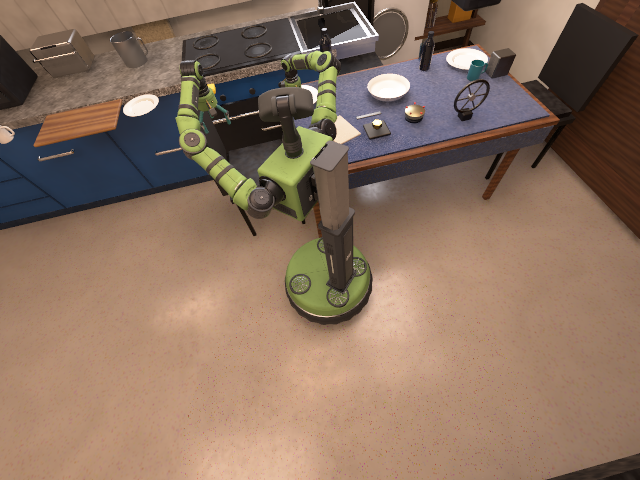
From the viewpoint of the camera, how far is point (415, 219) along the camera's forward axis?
2283mm

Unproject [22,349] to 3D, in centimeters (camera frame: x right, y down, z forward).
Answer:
(-205.5, 75.6, 204.3)

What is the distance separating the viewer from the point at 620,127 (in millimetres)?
1932

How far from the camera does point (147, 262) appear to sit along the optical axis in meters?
2.32

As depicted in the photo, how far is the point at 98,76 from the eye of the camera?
2106 millimetres

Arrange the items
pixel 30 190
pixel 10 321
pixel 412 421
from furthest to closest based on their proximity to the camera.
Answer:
1. pixel 30 190
2. pixel 10 321
3. pixel 412 421

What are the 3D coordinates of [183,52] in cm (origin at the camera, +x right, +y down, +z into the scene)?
(-98.6, -135.5, 213.7)

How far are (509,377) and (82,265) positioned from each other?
3102 mm

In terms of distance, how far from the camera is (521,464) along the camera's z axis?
1470 millimetres

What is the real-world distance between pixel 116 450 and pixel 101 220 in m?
1.82

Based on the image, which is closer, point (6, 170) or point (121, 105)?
point (121, 105)

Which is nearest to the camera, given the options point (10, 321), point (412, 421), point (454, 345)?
point (412, 421)

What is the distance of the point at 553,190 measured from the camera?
2.30 m

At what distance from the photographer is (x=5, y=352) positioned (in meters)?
2.04

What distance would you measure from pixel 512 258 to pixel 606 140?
1037 millimetres

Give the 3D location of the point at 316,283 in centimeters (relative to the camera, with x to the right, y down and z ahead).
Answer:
(-2.2, 26.8, 182.5)

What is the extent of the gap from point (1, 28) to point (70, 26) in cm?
48.4

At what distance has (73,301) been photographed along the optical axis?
7.221ft

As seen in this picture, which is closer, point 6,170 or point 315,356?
point 315,356

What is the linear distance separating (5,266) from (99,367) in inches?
55.17

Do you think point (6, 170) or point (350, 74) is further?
point (6, 170)

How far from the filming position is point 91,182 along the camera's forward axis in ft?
8.08

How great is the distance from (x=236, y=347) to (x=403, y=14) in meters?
3.01
